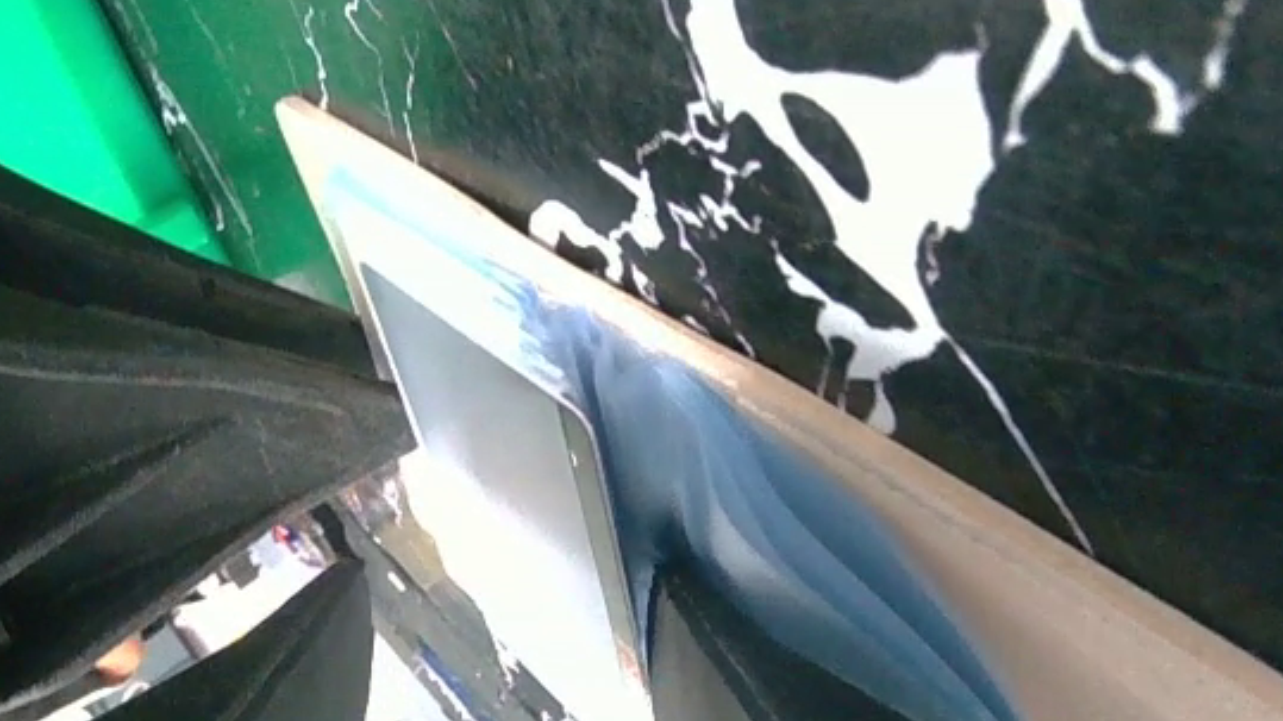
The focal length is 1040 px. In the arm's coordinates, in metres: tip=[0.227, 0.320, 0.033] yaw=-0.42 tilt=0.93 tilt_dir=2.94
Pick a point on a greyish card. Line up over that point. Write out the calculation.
Greyish card: at (486, 431)
Spot straight below the gripper: (564, 532)
Error right in the picture ≈ -0.019 m
Error up in the picture ≈ 0.004 m
Picture right, in the arm's axes = (cos(yaw), sin(yaw)) = (cos(-0.42), sin(-0.42)) = (0.913, -0.408)
Picture up, in the arm's axes = (-sin(yaw), cos(yaw)) = (0.408, 0.913)
Move = error right * picture right + error up * picture up = -0.019 * (0.913, -0.408) + 0.004 * (0.408, 0.913) = (-0.016, 0.011) m
Goal = tip + move = (0.227, 0.320) + (-0.016, 0.011) = (0.211, 0.331) m
Distance to move = sqrt((-0.016)^2 + 0.011^2) = 0.019 m
Already lined up (within 0.02 m)? 0.019 < 0.02, so yes
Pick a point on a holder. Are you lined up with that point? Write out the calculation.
Holder: at (1129, 669)
Spot straight below the gripper: (564, 532)
Error right in the picture ≈ 0.057 m
Error up in the picture ≈ 0.059 m (as if seen from straight overhead; perspective puts the point's pixel below the landing spot)
Picture right, in the arm's axes = (cos(yaw), sin(yaw)) = (cos(-0.42), sin(-0.42)) = (0.913, -0.408)
Picture up, in the arm's axes = (-sin(yaw), cos(yaw)) = (0.408, 0.913)
Move = error right * picture right + error up * picture up = 0.057 * (0.913, -0.408) + 0.059 * (0.408, 0.913) = (0.076, 0.031) m
Goal = tip + move = (0.227, 0.320) + (0.076, 0.031) = (0.303, 0.351) m
Distance to move = sqrt(0.076^2 + 0.031^2) = 0.082 m
Lined up (within 0.02 m)? 0.082 >= 0.02, so no
